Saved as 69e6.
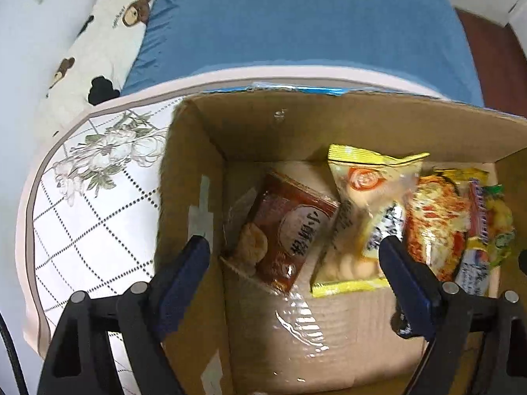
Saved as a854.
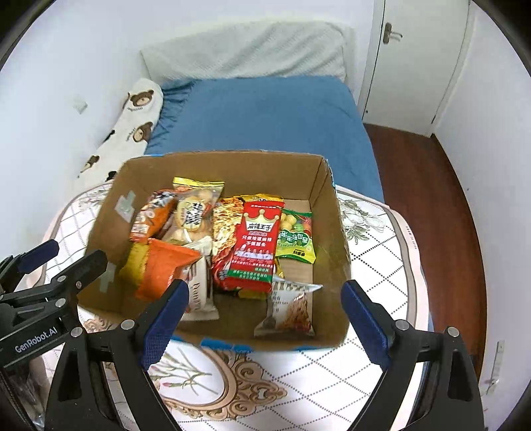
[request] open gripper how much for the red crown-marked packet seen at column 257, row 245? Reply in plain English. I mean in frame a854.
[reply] About 6.0 centimetres, judging by the image.
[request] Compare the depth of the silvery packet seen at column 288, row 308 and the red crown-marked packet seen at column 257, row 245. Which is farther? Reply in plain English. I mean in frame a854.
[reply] My answer is the red crown-marked packet.
